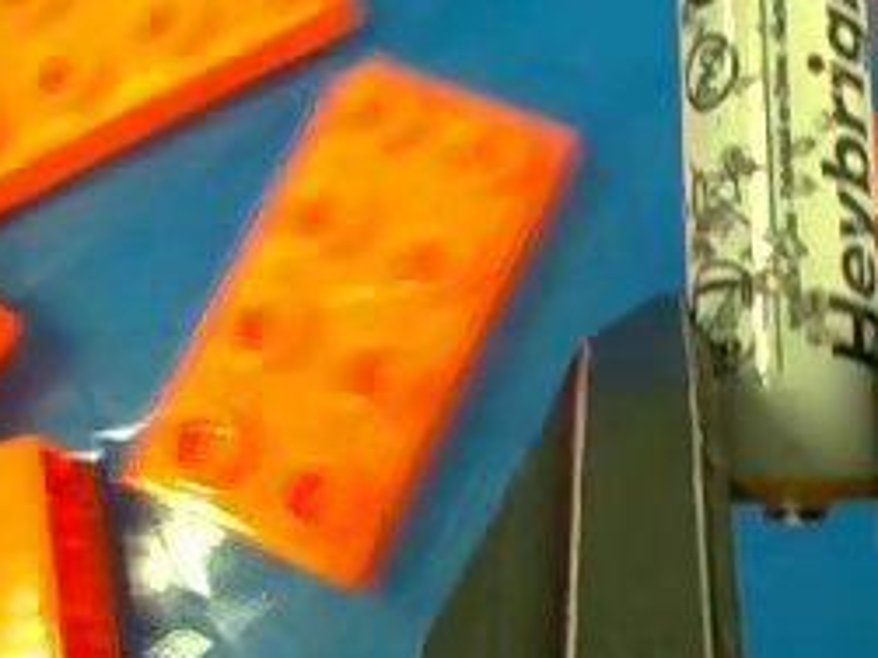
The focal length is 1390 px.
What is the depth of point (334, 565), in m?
0.15
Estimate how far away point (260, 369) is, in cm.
16.2
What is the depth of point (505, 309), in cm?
16.7
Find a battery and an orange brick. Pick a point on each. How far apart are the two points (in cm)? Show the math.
Battery: pixel (774, 12), depth ≈ 10.4 cm
Orange brick: pixel (337, 344), depth ≈ 16.2 cm
Gap in the image plane ≈ 5.3 cm
Depth gap = 16.2 - 10.4 = 5.8 cm
Distance = √(gap in the image plane² + depth gap²) = √(5.3² + 5.8²) = 7.9 cm
